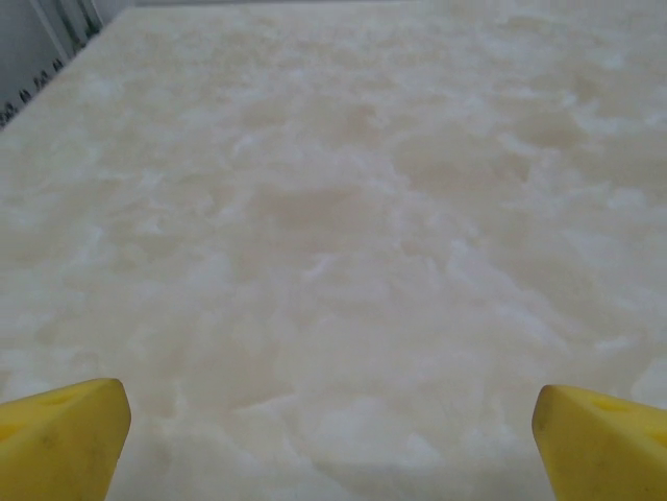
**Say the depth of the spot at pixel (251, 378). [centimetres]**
15cm

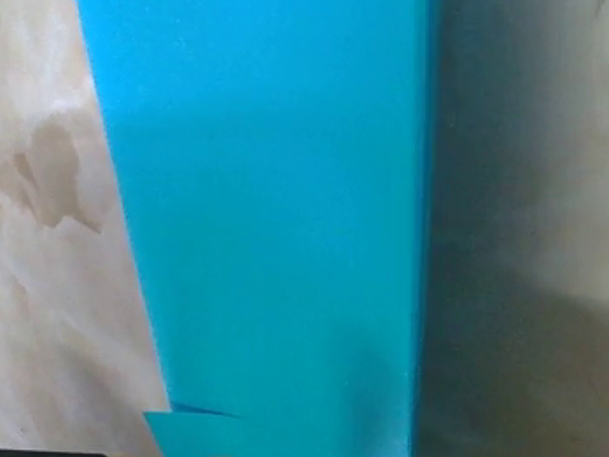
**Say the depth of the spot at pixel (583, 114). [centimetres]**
7cm

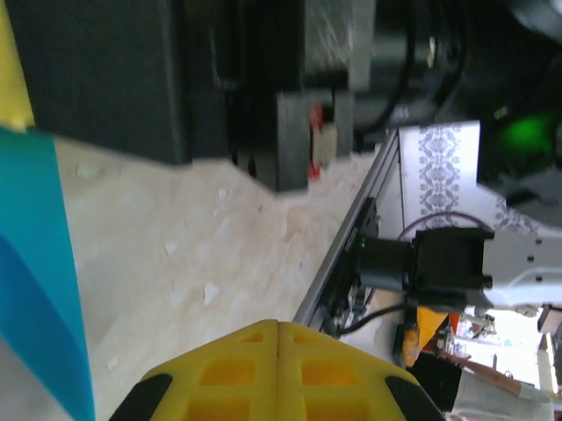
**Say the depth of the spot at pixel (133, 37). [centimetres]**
8cm

